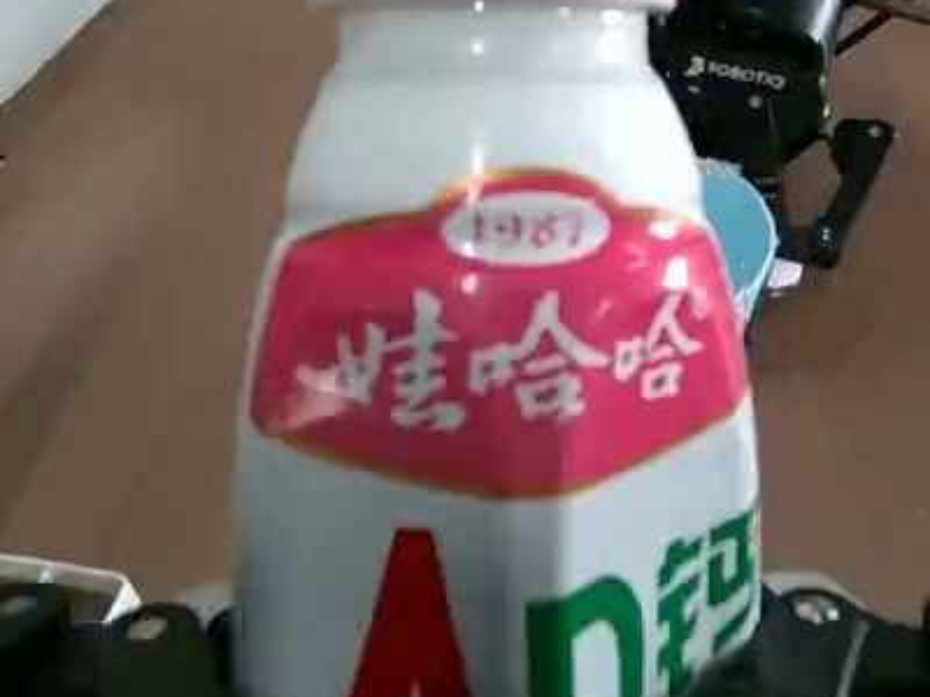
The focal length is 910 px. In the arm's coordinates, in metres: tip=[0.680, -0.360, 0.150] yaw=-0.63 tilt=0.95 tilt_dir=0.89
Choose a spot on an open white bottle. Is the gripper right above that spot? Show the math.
Open white bottle: pixel (503, 349)
Spot straight below the gripper: (551, 516)
Gap right in the picture: about -0.005 m
Gap up in the picture: about -0.029 m (as if seen from straight overhead; perspective puts the point's pixel above the landing spot)
Picture right, in the arm's axes = (cos(yaw), sin(yaw)) = (cos(-0.63), sin(-0.63)) = (0.808, -0.589)
Picture up, in the arm's axes = (-sin(yaw), cos(yaw)) = (0.589, 0.808)
Move = gap right * picture right + gap up * picture up = -0.005 * (0.808, -0.589) + (-0.029) * (0.589, 0.808) = (-0.021, -0.020) m
Target = tip + move = (0.680, -0.360) + (-0.021, -0.020) = (0.659, -0.380) m
Length of the move = sqrt((-0.021)^2 + (-0.020)^2) = 0.029 m
Lined up (within 0.02 m)? 0.029 >= 0.02, so no
